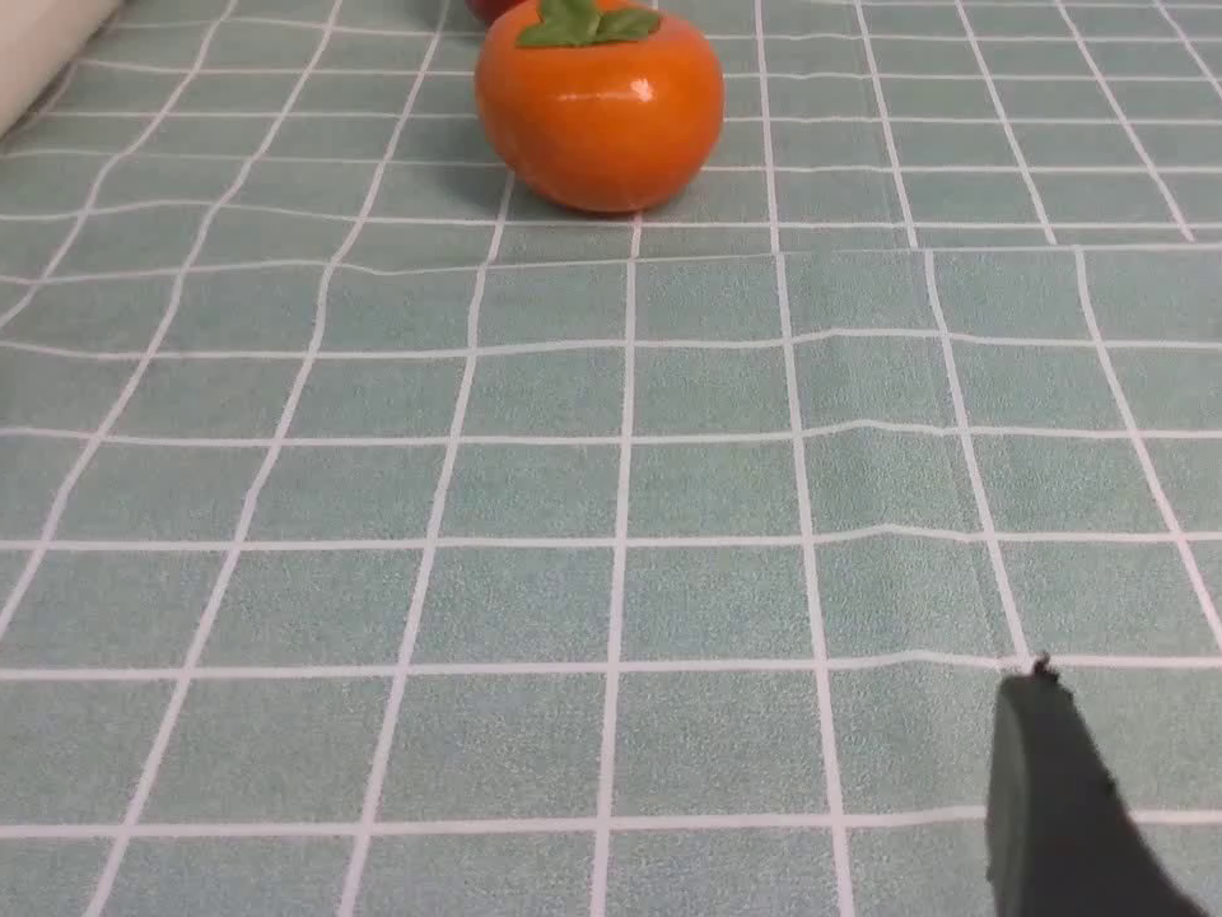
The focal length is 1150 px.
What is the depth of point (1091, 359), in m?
0.349
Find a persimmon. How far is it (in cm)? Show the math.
Pixel: (598, 103)
Edge pixels: (477, 107), (724, 107)
Apparent span = 724 - 477 = 247 px
Real span ≈ 8.3 cm
Depth = focal length × real span / apparent span = 1150 × 8.3 / 247 = 38.6 cm
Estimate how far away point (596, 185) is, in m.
0.387
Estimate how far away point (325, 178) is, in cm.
43.1
